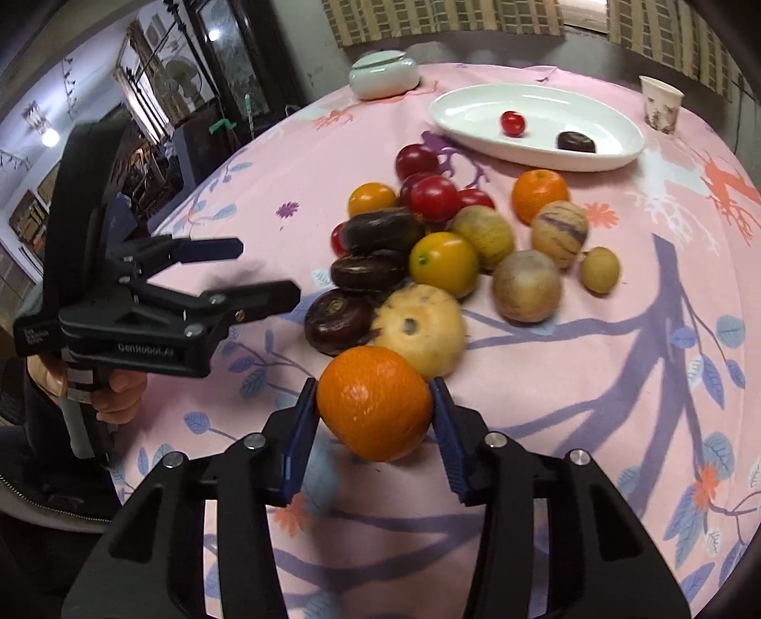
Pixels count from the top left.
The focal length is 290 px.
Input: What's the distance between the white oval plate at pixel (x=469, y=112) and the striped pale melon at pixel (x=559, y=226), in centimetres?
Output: 27.1 centimetres
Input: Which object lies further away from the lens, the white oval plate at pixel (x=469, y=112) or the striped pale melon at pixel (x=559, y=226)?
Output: the white oval plate
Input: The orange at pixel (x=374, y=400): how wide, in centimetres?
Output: 4.6 centimetres
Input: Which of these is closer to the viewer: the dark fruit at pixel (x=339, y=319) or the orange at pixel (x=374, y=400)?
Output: the orange
